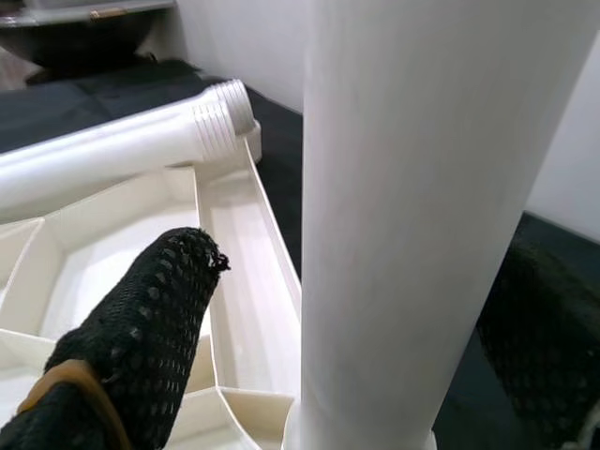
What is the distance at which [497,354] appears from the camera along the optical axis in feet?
0.254

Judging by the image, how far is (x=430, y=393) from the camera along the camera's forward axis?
3.08 inches

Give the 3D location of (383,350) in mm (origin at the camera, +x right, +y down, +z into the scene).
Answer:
(16, 24, 69)

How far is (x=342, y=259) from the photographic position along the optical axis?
63 millimetres

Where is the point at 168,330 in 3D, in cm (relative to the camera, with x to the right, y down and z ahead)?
(-2.3, 2.0, 6.8)

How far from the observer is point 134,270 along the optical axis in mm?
74

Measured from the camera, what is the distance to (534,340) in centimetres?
6.7

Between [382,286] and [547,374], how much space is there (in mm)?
33

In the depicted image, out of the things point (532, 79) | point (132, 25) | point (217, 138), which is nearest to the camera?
point (532, 79)

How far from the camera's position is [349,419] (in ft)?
0.270

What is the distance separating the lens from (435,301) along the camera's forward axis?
0.205 ft

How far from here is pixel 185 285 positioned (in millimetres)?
78

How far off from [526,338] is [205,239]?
71mm

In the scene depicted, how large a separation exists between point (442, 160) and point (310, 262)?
0.101 ft

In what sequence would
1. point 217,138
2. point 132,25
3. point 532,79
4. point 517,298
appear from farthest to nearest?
1. point 132,25
2. point 217,138
3. point 517,298
4. point 532,79

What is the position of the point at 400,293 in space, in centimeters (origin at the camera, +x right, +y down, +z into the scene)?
(1.7, 1.2, 6.2)

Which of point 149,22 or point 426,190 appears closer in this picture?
point 426,190

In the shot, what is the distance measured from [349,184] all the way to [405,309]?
0.024 meters

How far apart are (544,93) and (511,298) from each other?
0.134 ft

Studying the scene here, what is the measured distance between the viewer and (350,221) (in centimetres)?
6.0

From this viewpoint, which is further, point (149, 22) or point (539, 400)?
point (149, 22)

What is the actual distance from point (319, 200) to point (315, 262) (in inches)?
0.50

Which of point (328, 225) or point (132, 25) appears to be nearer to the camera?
point (328, 225)
